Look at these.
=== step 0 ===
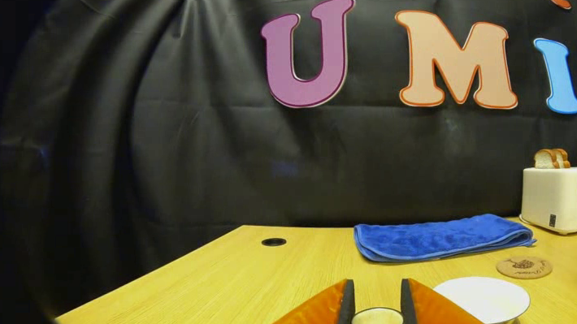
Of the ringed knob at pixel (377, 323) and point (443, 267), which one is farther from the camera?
Point (443, 267).
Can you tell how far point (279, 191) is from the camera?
Around 0.703m.
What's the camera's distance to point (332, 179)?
Around 0.660m.
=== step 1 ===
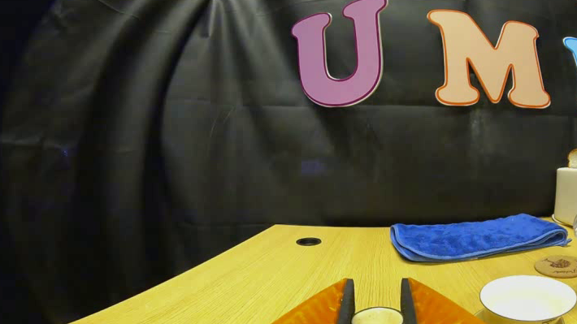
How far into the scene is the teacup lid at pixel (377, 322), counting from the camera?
Around 0.090m.
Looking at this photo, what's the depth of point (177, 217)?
Around 0.681m.
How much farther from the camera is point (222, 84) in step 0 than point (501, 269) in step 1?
0.478m.
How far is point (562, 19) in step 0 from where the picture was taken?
Around 0.393m.
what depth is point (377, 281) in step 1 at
Around 0.325m.
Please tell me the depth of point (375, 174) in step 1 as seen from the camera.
Around 0.624m.
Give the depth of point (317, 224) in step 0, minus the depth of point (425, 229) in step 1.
0.207m.
